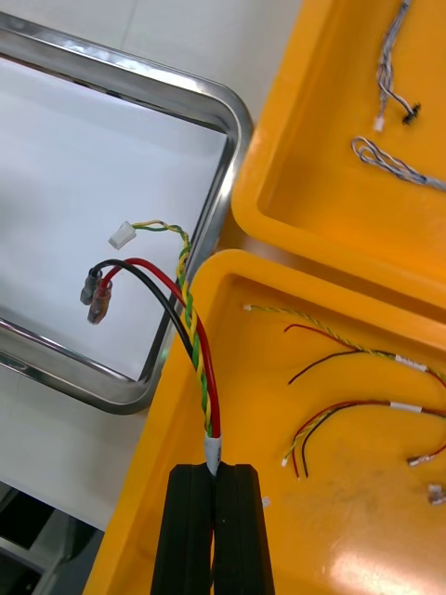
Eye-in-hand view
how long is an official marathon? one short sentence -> A marathon is 42.195 km long.
Under 50 cm from the camera, the surface at (79, 99)? -> yes
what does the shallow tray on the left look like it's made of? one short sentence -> It looks like shiny metal, probably stainless steel.
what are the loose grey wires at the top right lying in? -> An orange bin
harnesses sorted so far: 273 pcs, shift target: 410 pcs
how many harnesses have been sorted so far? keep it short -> 273 pcs
How far is the surface at (333, 219) from where the picture was taken? A rough figure will do. -> 28 cm
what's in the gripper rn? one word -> Cable
How far back from the lens is the surface at (328, 403)? A rough figure will do. -> 29 cm
